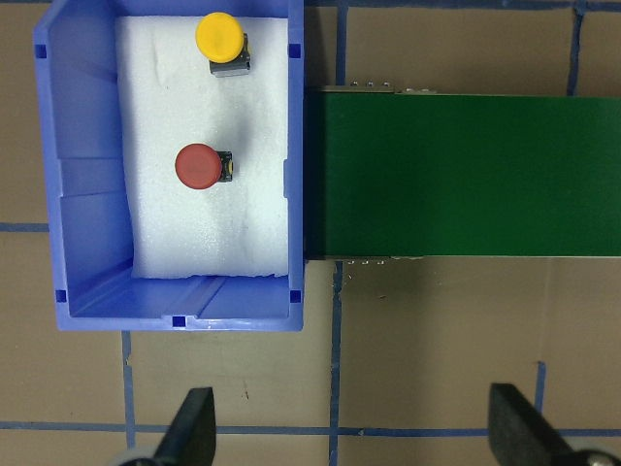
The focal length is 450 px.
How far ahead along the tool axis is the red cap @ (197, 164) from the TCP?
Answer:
22.4 cm
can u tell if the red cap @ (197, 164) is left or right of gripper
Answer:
left
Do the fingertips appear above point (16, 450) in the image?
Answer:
yes
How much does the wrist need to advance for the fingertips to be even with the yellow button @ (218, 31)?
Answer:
22.3 cm
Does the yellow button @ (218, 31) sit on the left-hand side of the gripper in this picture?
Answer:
yes
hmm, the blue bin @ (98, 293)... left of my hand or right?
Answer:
left
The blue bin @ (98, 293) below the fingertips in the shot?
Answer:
no
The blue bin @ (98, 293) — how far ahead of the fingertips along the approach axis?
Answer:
24.7 cm
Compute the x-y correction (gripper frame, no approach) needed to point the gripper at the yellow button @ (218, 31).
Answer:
left by 9.0 cm; up by 19.6 cm
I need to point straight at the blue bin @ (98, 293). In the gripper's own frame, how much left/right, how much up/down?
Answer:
left by 21.0 cm; down by 2.4 cm
